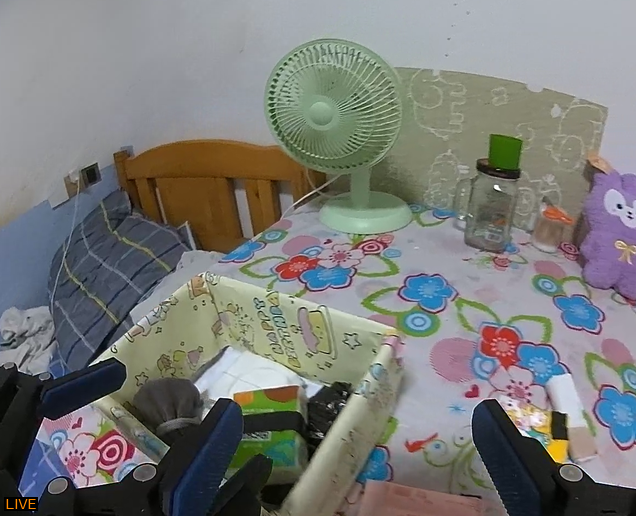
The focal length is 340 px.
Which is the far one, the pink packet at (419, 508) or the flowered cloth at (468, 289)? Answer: The flowered cloth
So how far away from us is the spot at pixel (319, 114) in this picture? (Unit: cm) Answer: 44.4 cm
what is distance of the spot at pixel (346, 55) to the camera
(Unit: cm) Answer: 40.0 cm
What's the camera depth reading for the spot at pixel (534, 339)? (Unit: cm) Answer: 31.9 cm
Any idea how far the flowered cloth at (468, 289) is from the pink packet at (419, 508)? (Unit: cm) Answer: 29.8 cm
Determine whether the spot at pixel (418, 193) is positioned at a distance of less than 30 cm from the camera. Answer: No
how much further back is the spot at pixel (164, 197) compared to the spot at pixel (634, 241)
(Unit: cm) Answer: 76.1 cm
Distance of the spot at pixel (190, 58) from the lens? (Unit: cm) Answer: 79.8 cm
